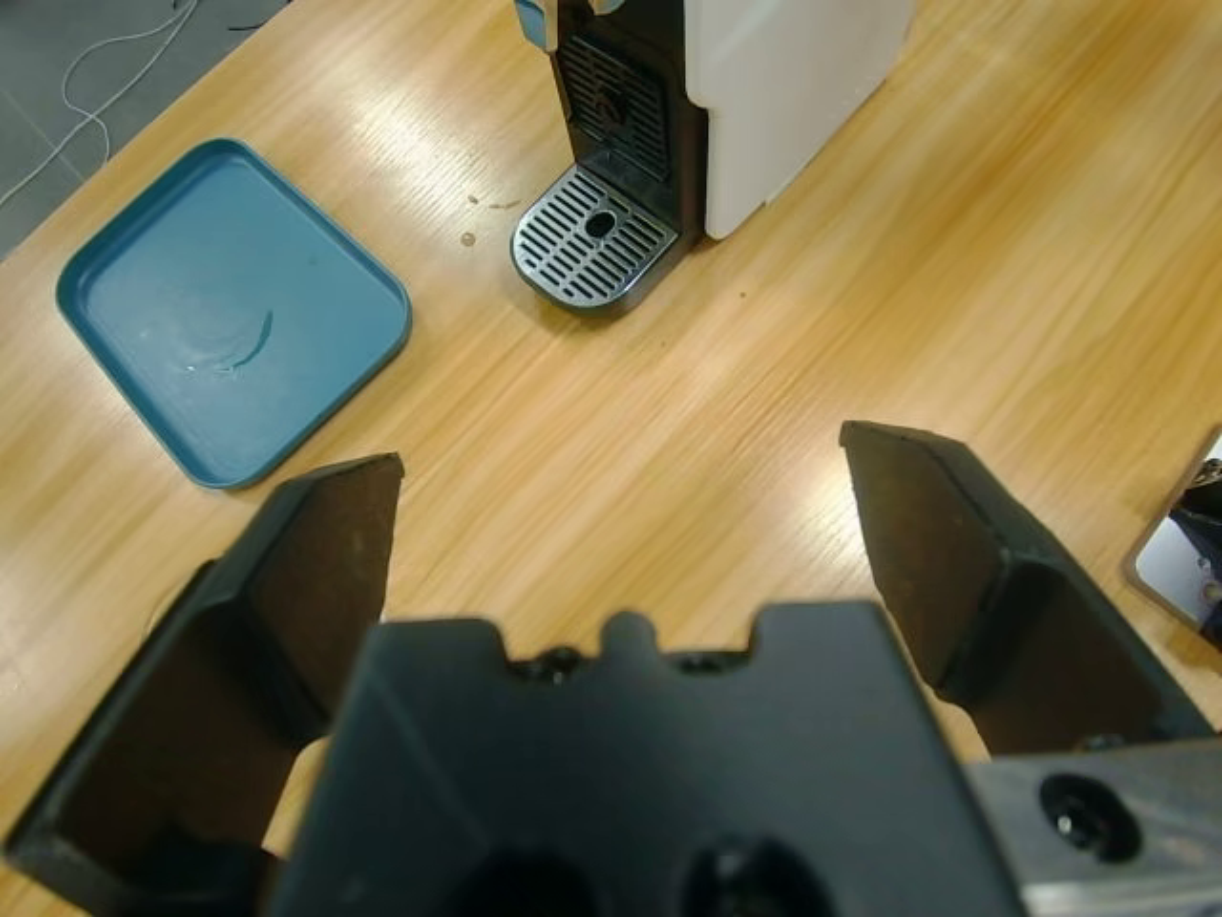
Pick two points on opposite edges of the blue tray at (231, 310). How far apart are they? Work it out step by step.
Physical size ≈ 17.3 cm
Edge pixels: (130, 401), (327, 218)
Apparent size = √((327 - 130)² + (401 - 218)²) = 269 px
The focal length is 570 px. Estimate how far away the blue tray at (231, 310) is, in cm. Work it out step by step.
Distance = focal length · physical size / apparent size = 570 · 17.3 / 269 = 36.7 cm
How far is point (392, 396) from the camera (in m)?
0.35
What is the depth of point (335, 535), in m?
0.10
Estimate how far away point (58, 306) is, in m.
0.38
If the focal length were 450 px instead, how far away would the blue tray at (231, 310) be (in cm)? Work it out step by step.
Distance = focal length · physical size / apparent size = 450 · 17.3 / 269 = 28.9 cm
